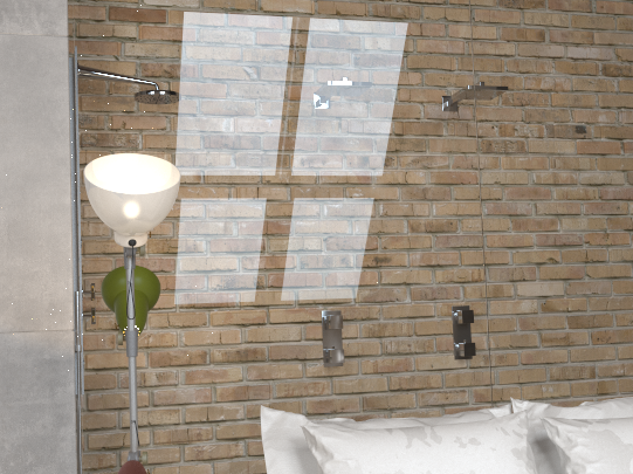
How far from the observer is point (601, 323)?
3812 mm

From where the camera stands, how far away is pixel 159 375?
3.39 m

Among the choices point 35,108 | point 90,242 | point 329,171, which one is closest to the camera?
point 90,242

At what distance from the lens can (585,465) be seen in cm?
313

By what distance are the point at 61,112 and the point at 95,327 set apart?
105 centimetres

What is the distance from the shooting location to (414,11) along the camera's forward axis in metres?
3.75

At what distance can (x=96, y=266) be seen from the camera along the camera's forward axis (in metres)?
3.38

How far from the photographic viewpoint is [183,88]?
11.5ft

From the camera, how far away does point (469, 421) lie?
3344 mm

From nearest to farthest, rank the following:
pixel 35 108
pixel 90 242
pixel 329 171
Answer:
1. pixel 90 242
2. pixel 329 171
3. pixel 35 108

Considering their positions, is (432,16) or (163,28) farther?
(432,16)

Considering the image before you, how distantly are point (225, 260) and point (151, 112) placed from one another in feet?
1.79

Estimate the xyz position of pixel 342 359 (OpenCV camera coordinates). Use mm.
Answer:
(89, 420, 3548)

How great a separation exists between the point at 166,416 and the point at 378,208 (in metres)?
1.01

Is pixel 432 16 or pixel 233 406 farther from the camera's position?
pixel 432 16

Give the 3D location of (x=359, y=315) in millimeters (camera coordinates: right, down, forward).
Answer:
(150, 271, 3581)

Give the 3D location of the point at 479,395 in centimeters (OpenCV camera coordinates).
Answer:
(58, 56, 366)

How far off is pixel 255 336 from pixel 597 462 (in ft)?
3.85

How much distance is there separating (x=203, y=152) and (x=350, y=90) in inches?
22.5

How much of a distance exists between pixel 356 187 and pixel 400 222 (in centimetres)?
20

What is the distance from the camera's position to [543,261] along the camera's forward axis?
3.78 meters

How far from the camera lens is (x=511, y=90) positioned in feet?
12.5
